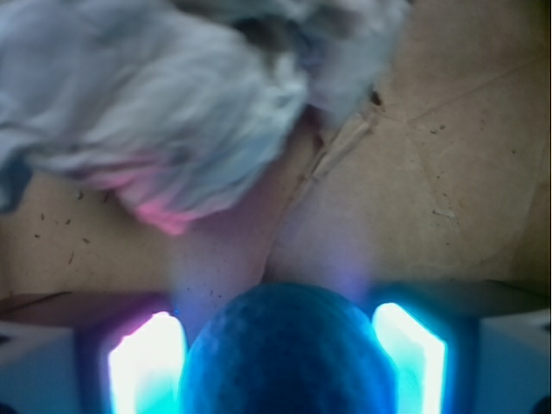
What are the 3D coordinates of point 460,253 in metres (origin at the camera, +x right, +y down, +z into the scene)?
(0.047, 0.010, 0.065)

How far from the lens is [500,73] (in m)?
0.06

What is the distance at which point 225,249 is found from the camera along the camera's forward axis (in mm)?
61

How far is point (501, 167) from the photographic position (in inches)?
2.45

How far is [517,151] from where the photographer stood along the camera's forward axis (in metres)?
0.06

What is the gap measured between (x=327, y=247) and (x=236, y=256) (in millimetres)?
20

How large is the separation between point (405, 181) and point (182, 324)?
0.06 m

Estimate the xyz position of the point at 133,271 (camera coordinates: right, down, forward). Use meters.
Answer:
(-0.028, 0.013, 0.060)

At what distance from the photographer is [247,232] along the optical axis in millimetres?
61

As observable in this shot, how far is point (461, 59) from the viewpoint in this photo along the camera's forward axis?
57 mm

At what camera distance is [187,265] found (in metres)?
0.06

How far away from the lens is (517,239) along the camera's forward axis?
0.213 ft

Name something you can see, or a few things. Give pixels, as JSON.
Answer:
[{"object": "wad", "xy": [165, 113]}]
